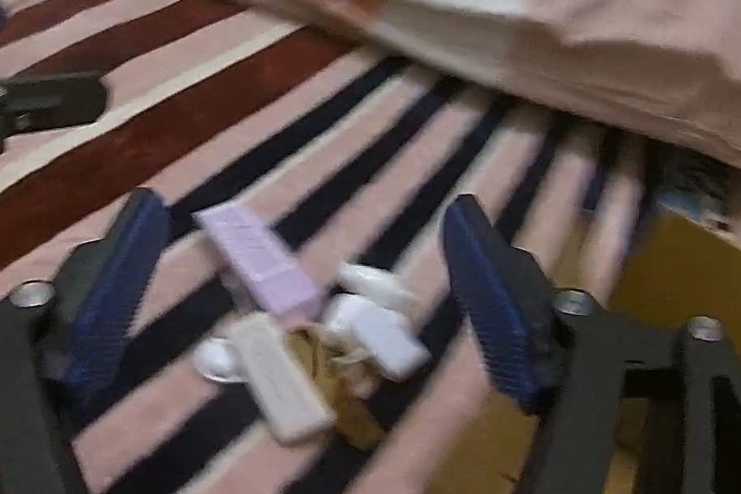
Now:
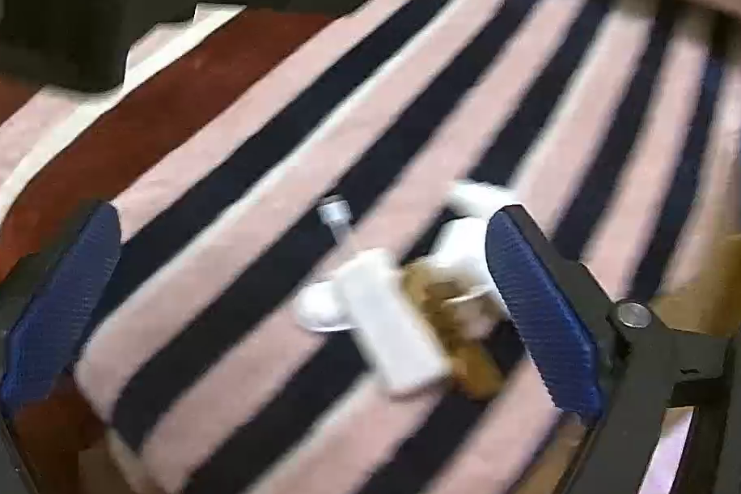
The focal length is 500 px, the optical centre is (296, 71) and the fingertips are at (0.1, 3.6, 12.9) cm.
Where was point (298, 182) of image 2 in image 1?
[203, 253]
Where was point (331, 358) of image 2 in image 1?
[227, 405]
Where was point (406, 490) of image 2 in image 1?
out of view
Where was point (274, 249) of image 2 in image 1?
[177, 309]
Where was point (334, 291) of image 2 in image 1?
[231, 347]
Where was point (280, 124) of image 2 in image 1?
[191, 201]
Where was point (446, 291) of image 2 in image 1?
[332, 352]
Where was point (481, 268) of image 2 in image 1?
[365, 334]
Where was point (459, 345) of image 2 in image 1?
[342, 401]
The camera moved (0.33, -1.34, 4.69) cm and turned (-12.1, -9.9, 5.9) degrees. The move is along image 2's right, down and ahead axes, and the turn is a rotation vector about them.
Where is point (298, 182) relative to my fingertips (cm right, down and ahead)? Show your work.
Match in image 1: (203, 253)
Lens distortion: too large to triangulate
Estimated depth ≈ 32.9 cm
Right of the camera = (x − centre x) × depth ÷ focal length = (298 − 296) × 32.9 ÷ 500 = 0.1 cm
Down from the camera = (y − centre y) × depth ÷ focal length = (182 − 71) × 32.9 ÷ 500 = 7.3 cm
From the fingertips = (right, down, depth) − fingertips = (0.1, 7.3, 32.9) − (0.1, 3.6, 12.9) = (0.0, 3.7, 20.0) cm
Between the fingers? no
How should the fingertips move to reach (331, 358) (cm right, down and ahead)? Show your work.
Match in image 1: (227, 405)
Lens distortion: too large to triangulate
Estimated depth ≈ 24.9 cm
Right of the camera ≈ 2.0 cm
Down from the camera ≈ 16.2 cm
From the fingertips = (right, down, depth) − fingertips = (2.0, 16.2, 24.9) − (0.1, 3.6, 12.9) = (1.9, 12.6, 12.0) cm
Between the fingers? no
